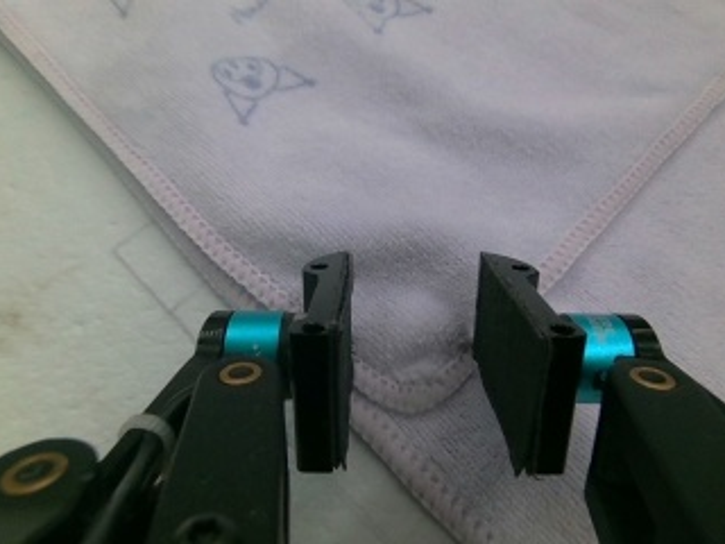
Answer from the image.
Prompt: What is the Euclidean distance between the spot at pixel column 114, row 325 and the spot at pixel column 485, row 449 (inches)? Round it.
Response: 3 in.

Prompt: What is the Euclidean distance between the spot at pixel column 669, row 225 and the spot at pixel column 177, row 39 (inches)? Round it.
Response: 6 in.

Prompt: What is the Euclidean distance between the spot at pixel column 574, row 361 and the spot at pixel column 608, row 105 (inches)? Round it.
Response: 4 in.

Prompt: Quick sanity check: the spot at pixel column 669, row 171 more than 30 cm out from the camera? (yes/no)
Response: No.

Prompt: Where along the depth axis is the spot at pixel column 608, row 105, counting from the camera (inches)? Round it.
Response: 6 in.

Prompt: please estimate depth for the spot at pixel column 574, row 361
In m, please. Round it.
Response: 0.07 m.

